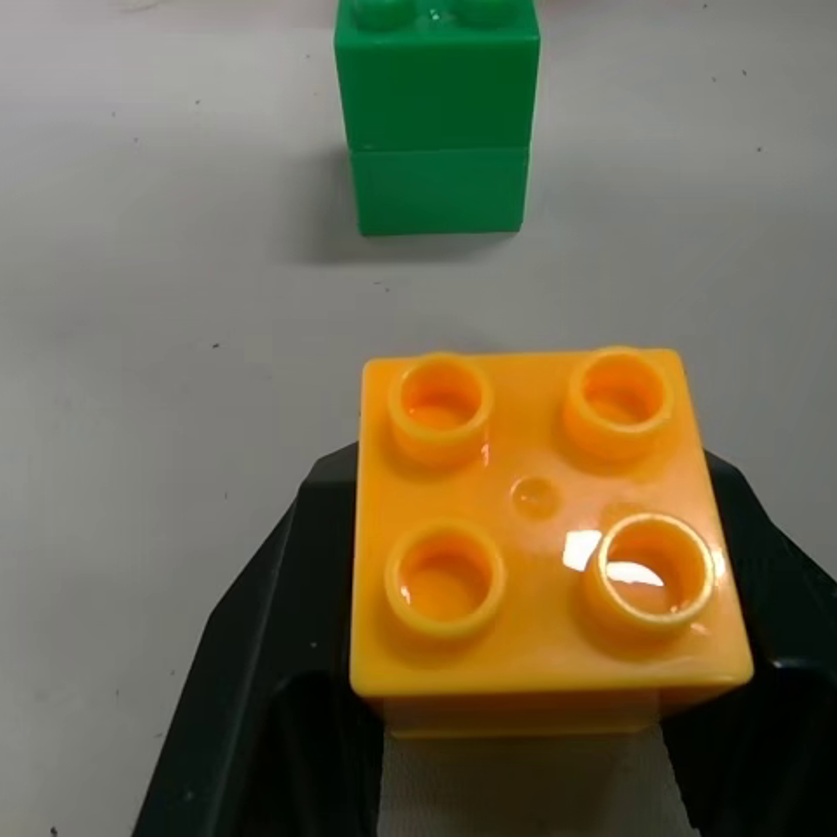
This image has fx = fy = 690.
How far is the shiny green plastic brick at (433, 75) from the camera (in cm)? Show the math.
Actual size ≈ 3.2 cm
Edge pixels: (339, 75), (536, 75)
Apparent size = 536 - 339 = 197 px
Distance = focal length × actual size / apparent size = 690 × 3.2 / 197 = 11.2 cm
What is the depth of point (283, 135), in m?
0.160
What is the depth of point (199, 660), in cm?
6.3
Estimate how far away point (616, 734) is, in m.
0.079
